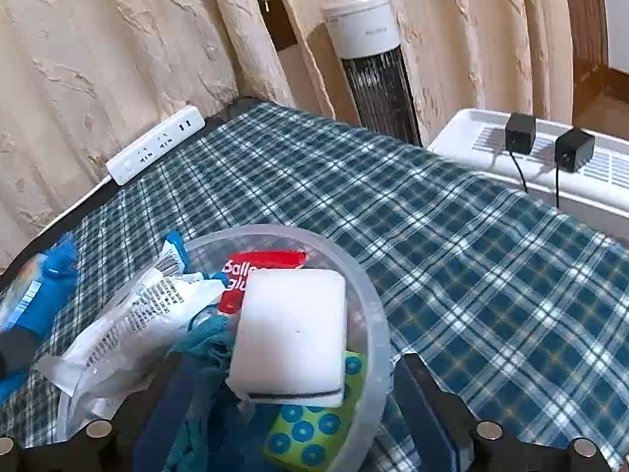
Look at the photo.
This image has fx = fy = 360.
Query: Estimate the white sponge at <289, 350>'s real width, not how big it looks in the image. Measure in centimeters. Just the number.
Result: 4.5
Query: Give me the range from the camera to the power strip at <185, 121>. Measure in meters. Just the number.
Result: 0.574
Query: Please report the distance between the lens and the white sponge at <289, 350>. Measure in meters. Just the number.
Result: 0.140
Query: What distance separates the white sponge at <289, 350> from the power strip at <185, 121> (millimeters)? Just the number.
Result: 549
